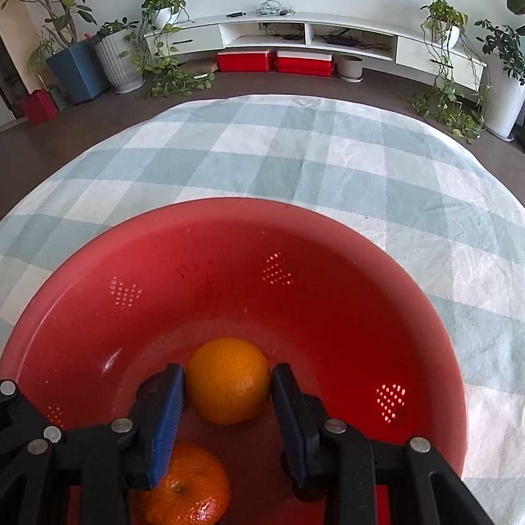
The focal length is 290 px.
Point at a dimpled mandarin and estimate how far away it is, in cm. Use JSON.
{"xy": [195, 495], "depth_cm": 8.7}
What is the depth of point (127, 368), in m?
0.156
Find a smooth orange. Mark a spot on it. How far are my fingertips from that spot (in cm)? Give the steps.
Where the fingertips would meet: pixel (229, 378), depth ≈ 12.9 cm
Smooth orange: pixel (229, 380), depth ≈ 11.2 cm
Ahead = object depth - fingertip depth = 11.2 - 12.9 = -1.7 cm
Right of the fingertips ≈ 0.0 cm
Down from the fingertips ≈ -0.4 cm
Total distance = sqrt(ahead^2 + right^2 + down^2) = sqrt((-1.7)^2 + 0.0^2 + (-0.4)^2) = 1.7 cm
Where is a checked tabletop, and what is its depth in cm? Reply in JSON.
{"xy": [321, 149], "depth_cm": 23.1}
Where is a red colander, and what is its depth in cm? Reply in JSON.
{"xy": [179, 248], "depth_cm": 14.1}
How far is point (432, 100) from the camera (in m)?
1.071
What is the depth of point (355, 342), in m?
0.119
